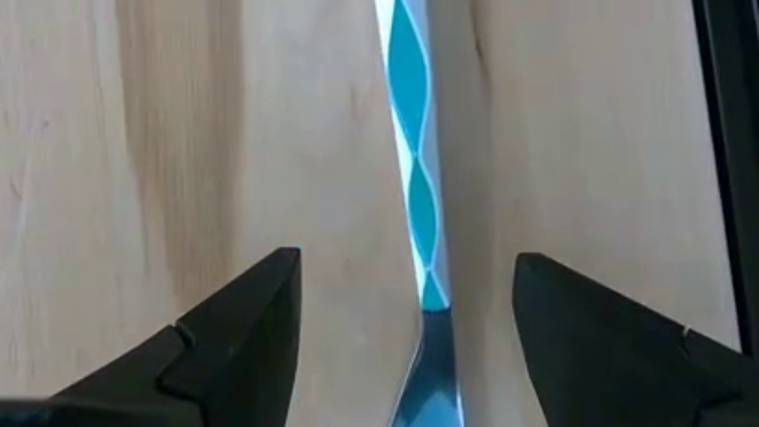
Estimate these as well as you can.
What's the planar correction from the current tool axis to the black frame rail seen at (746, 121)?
8.1 centimetres to the right, 2.2 centimetres up
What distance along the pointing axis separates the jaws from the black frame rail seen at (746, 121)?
approx. 3.8 centimetres
